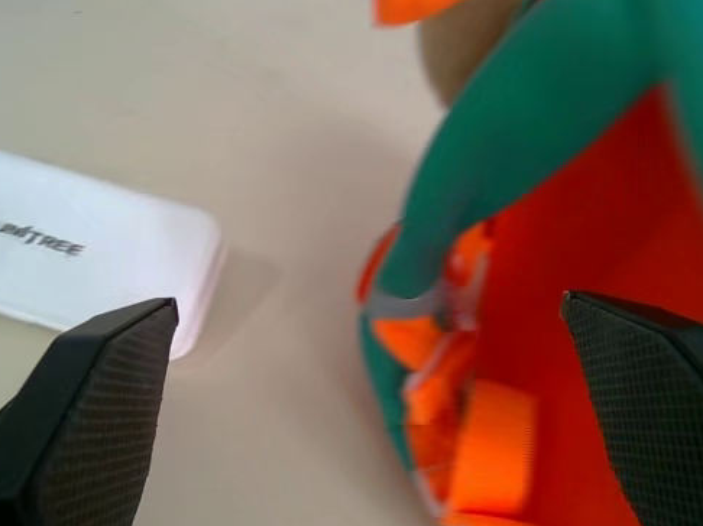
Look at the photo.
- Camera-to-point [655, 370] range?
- 0.077 metres
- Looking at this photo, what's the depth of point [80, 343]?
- 0.074 metres
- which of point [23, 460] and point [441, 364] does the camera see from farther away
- point [441, 364]
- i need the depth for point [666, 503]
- 0.075 metres
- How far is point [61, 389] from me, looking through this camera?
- 0.065 metres
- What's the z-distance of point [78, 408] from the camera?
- 0.063 metres
